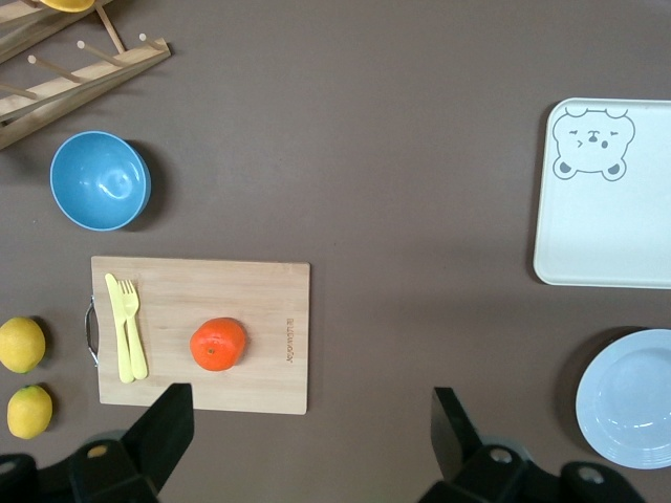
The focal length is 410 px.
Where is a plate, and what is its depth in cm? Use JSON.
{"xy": [623, 400], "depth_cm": 61.6}
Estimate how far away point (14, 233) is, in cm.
61.7
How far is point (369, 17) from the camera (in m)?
0.56
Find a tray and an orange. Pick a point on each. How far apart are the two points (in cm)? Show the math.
Tray: at (604, 206), depth ~ 58.4 cm
Orange: at (217, 343), depth ~ 56.2 cm
Gap in the image plane ~ 58.5 cm
Depth gap = 58.4 - 56.2 = 2.2 cm
Distance = sqrt(gap in the image plane**2 + depth gap**2) = sqrt(58.5**2 + 2.2**2) = 58.5 cm
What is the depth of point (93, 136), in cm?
54.9
